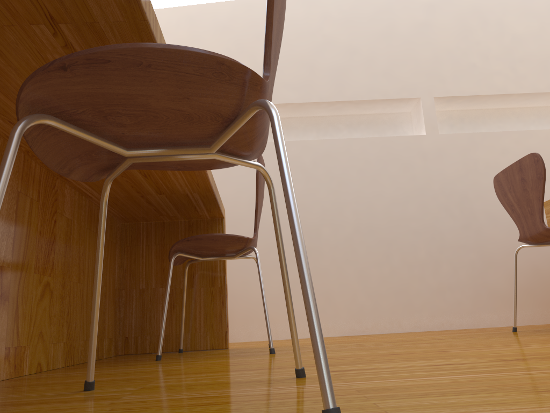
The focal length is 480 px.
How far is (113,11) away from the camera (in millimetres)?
712

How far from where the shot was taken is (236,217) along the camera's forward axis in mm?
2892

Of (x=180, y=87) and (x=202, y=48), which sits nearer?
(x=180, y=87)

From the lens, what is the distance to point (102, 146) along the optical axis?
2.11 feet

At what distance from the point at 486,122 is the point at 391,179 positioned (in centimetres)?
92

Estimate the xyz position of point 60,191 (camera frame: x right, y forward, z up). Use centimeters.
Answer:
(-66, 146, 5)

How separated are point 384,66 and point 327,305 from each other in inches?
63.1

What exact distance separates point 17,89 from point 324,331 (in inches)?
86.4

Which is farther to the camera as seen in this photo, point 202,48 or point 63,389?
point 202,48

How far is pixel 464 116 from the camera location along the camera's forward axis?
332 centimetres

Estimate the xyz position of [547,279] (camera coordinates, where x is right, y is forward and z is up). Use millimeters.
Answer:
(1624, 2838, -437)

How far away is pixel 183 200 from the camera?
1788 millimetres

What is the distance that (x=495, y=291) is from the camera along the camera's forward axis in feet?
9.24

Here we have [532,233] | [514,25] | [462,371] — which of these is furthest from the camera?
[514,25]

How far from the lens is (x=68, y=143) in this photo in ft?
2.17

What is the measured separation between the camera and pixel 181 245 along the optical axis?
1.64 m

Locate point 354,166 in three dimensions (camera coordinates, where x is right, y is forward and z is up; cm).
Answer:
(50, 299, 25)

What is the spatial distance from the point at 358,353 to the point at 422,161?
195cm

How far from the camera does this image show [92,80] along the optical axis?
54 cm

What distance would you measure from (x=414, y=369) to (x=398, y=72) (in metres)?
2.65

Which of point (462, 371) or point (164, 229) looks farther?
point (164, 229)

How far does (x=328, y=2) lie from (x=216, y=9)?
0.77 m

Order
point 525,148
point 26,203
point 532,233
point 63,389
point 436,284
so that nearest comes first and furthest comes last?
point 63,389, point 26,203, point 532,233, point 436,284, point 525,148
